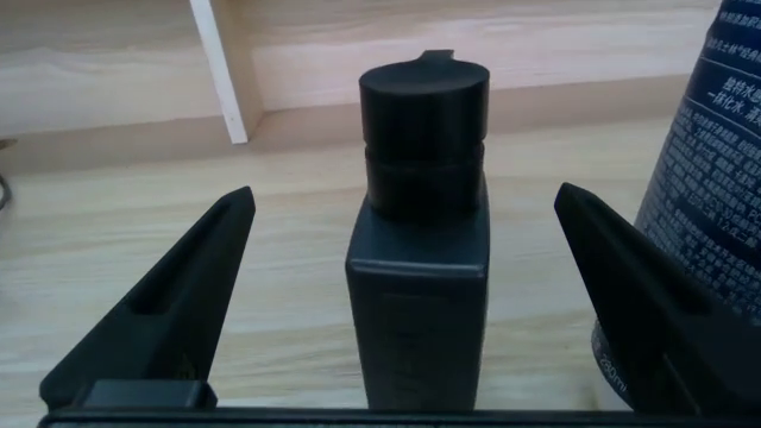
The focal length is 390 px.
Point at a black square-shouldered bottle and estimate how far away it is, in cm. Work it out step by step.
Location: (419, 247)
Opposite edges: (354, 229), (489, 232)
Size in the image = √((489 − 354)² + (232 − 229)²) = 135 px
Actual size ≈ 3.3 cm
Depth = focal length × actual size / size in the image = 390 × 3.3 / 135 = 9.5 cm
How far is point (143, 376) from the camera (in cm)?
6.3
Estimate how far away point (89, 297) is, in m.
0.230
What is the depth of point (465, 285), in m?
0.084
